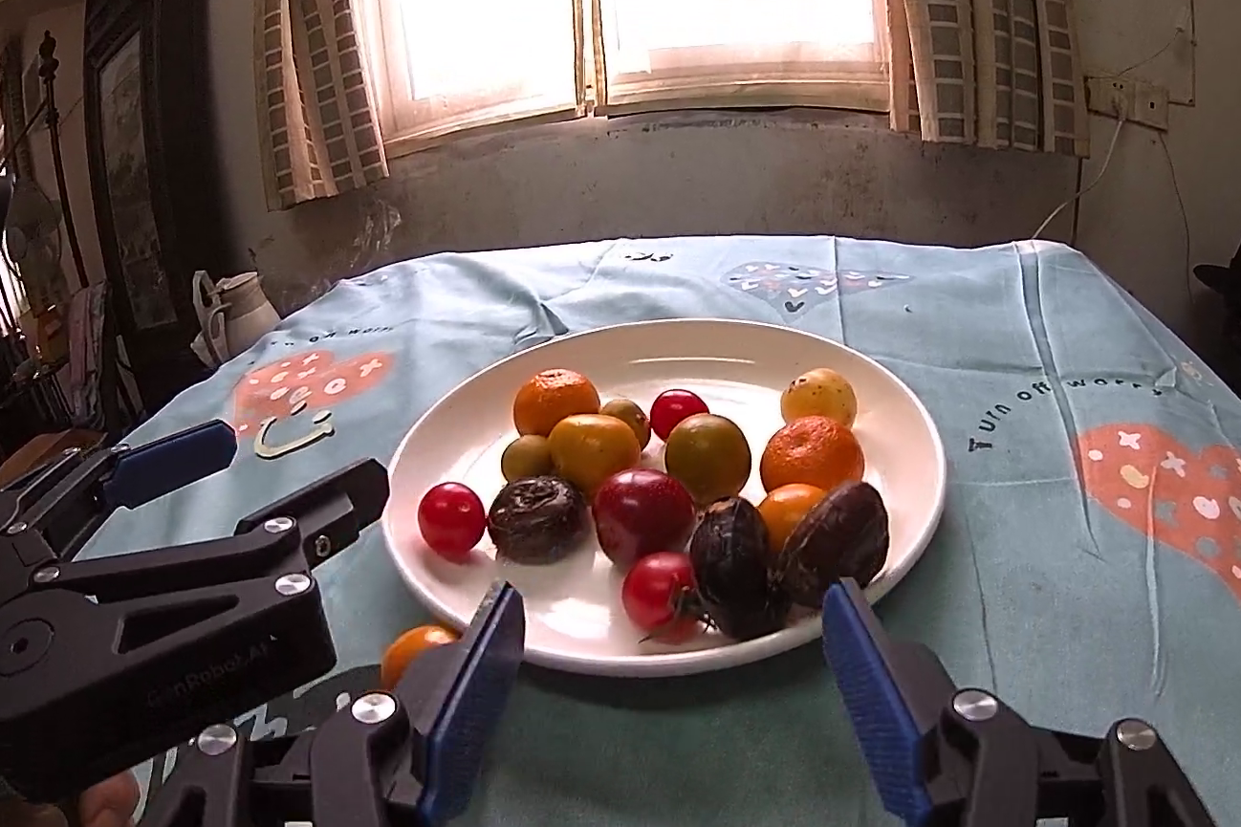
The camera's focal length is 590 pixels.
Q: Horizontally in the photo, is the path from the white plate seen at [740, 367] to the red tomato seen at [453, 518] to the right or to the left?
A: left
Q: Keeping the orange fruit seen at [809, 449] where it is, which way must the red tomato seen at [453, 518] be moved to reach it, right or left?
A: right
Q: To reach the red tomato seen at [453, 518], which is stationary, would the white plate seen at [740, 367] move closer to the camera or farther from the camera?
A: closer
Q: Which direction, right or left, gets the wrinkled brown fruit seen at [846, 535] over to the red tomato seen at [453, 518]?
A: left
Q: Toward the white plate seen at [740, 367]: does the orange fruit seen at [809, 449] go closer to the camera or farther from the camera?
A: farther
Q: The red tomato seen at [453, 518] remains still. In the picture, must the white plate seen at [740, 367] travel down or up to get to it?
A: down
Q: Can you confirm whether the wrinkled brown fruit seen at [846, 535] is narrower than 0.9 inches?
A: No.
